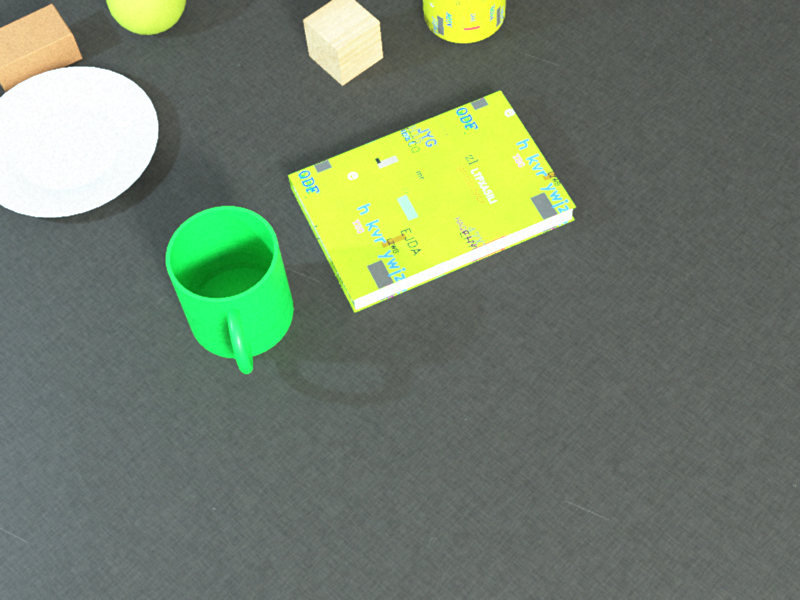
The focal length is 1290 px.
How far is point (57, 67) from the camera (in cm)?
121.7
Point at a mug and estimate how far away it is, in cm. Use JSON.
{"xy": [226, 269], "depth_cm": 109.0}
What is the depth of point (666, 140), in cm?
114.0
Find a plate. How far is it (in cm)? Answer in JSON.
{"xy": [72, 140], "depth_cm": 117.2}
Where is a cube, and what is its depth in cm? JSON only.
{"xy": [343, 39], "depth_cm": 115.5}
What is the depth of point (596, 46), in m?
1.20
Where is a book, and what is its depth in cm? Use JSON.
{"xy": [430, 200], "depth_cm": 109.8}
